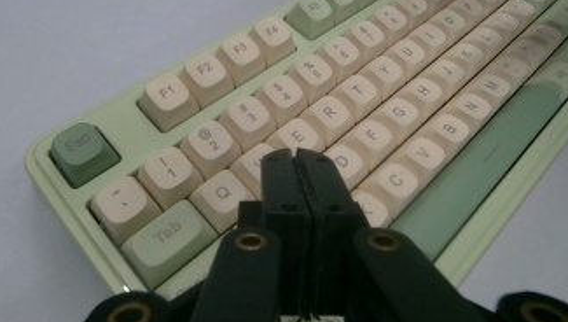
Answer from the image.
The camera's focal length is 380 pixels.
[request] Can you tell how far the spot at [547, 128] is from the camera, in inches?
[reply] Depth: 7.0 inches.
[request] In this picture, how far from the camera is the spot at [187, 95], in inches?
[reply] 5.8 inches from the camera.
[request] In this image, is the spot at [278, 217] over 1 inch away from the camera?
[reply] yes
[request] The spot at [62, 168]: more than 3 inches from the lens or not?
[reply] yes
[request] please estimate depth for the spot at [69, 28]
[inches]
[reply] Somewhere near 8.3 inches.
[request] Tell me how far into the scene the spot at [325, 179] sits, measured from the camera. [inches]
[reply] I'd say 3.4 inches.
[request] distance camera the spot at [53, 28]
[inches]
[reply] 8.3 inches or so.
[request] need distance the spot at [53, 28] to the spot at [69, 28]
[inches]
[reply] 0.4 inches
